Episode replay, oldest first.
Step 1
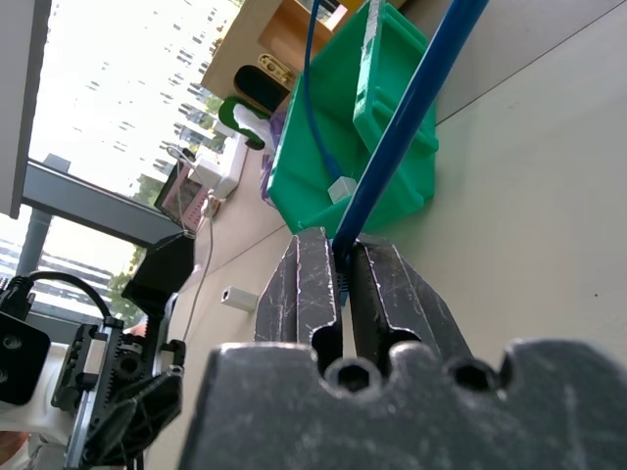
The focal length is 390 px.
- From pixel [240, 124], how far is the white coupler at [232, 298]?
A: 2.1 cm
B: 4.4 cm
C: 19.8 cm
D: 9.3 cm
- C
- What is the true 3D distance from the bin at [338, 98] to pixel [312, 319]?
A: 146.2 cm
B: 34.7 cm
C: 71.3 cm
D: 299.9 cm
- B
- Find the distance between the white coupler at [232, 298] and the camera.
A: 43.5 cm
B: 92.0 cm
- A
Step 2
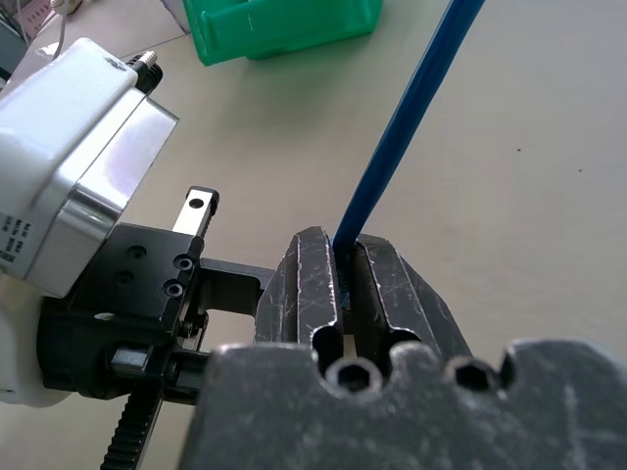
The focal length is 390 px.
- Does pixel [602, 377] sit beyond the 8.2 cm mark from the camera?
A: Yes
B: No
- B
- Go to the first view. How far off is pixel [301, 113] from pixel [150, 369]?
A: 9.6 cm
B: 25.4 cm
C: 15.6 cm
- B
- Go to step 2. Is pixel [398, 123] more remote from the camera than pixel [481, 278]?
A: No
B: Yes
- A
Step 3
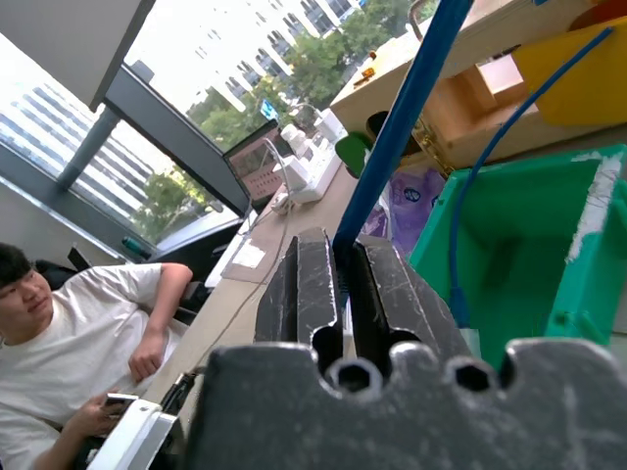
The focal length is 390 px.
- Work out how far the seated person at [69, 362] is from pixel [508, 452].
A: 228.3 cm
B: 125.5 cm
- B
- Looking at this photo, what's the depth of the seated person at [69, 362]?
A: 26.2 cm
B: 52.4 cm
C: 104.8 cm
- C
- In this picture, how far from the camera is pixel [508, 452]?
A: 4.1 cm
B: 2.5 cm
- A
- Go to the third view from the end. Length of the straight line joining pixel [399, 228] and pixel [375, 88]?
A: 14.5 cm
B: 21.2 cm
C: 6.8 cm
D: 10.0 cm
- D
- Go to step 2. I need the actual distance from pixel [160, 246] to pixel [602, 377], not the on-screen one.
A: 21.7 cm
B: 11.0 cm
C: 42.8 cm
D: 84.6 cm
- B
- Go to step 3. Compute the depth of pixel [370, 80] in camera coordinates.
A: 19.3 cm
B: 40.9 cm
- B
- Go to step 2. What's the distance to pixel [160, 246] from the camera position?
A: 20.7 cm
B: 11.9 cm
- B
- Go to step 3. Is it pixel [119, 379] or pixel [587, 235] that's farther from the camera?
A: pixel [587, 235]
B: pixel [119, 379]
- B
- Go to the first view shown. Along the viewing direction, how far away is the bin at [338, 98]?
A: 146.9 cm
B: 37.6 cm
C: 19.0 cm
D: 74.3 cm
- B
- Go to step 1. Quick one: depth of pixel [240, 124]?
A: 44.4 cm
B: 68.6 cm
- A
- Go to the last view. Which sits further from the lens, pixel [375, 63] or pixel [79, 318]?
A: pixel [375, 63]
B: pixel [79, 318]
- B
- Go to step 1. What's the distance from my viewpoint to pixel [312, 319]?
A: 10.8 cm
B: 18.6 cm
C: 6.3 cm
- C
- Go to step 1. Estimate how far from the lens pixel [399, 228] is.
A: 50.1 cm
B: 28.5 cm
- B
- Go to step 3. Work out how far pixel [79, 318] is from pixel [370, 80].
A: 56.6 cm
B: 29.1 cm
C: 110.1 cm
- C
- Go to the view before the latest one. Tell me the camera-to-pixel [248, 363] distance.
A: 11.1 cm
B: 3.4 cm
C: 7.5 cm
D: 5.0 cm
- D
